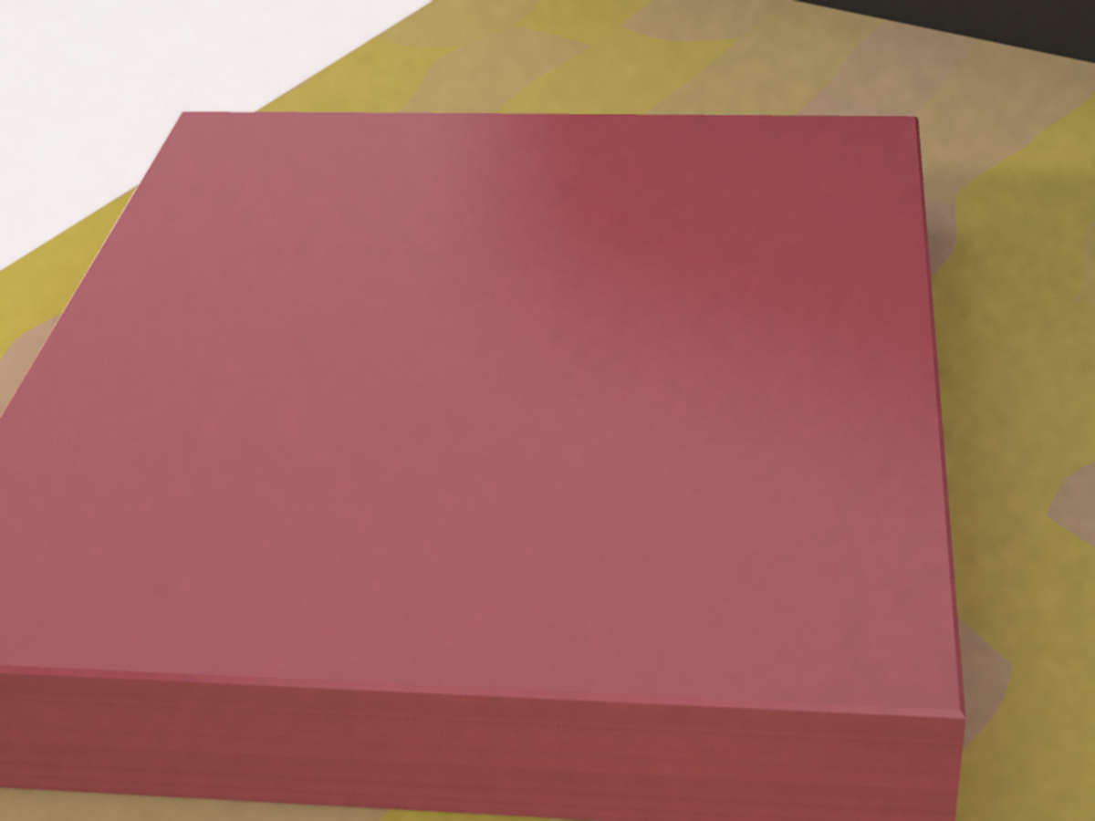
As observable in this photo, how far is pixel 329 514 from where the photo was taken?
0.296 m

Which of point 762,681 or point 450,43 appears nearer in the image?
point 762,681

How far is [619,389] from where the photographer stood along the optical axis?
319 mm

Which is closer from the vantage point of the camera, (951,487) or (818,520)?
(818,520)

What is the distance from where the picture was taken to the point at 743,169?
37.8cm

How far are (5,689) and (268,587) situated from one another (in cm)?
4.0

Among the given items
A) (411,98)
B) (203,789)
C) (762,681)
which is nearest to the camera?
(762,681)

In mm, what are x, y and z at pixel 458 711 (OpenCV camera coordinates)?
(-12, 42, 265)

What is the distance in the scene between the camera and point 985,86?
45.8 cm

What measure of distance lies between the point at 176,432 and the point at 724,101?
19.4 cm

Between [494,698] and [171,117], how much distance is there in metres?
2.270

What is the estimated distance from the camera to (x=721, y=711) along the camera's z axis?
25.9 cm

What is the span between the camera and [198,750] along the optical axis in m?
0.277

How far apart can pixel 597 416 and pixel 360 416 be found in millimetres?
40

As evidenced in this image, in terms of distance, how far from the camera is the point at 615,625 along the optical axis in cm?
27.2

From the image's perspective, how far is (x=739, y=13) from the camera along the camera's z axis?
499 mm

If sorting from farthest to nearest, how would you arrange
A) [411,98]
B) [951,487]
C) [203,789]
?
[411,98], [951,487], [203,789]

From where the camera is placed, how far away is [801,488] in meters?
0.295

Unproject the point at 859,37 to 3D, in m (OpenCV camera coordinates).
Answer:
(0.080, -0.095, 0.483)

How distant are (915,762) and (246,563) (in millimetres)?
103

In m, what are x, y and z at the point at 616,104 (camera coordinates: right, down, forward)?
(0.017, -0.075, 0.461)

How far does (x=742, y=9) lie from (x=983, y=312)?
0.154m
